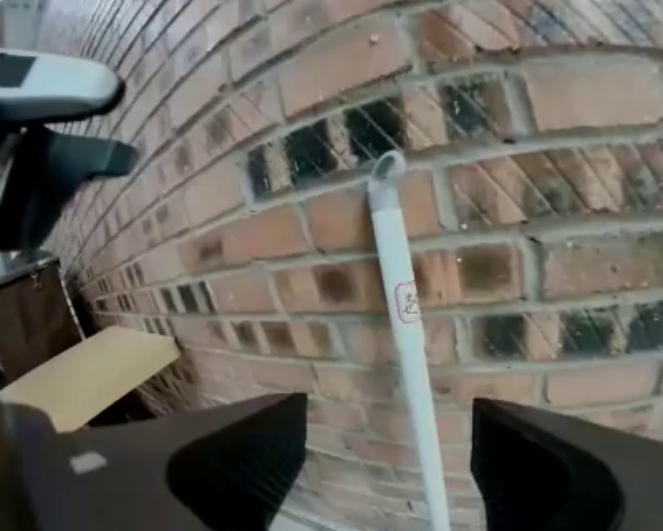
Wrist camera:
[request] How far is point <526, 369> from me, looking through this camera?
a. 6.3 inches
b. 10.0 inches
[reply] a
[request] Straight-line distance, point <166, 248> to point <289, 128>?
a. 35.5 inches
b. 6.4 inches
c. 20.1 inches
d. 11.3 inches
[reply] d
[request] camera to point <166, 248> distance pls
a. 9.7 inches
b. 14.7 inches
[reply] b
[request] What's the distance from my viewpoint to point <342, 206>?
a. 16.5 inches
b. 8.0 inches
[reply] b
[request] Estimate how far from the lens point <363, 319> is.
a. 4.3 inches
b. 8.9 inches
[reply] b
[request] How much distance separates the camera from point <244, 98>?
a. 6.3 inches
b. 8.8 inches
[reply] b
